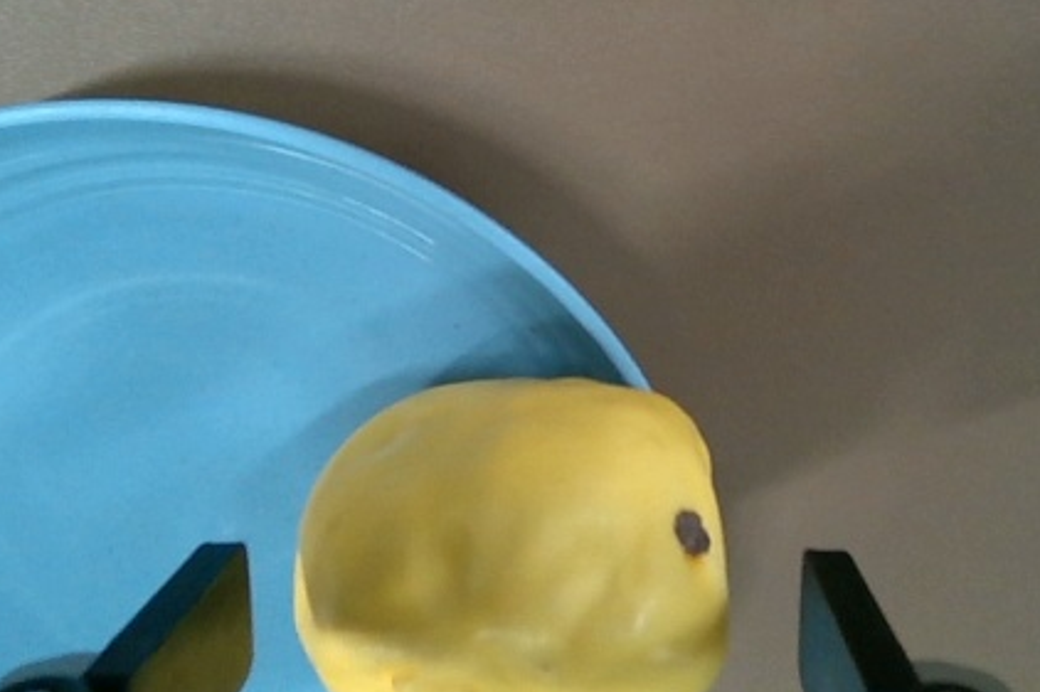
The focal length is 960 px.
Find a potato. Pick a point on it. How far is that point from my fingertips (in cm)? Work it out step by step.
Where the fingertips would meet: pixel (534, 570), depth: about 16.4 cm
Potato: pixel (516, 572), depth: about 13.6 cm
Forward = object depth - fingertip depth = 13.6 - 16.4 = -2.8 cm
Right of the fingertips: about -0.1 cm
Down from the fingertips: about -1.0 cm
Total distance = sqrt(forward^2 + right^2 + down^2) = sqrt((-2.8)^2 + (-0.1)^2 + (-1.0)^2) = 3.0 cm
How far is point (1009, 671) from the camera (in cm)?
22.7
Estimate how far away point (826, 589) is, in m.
0.133
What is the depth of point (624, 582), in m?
0.136
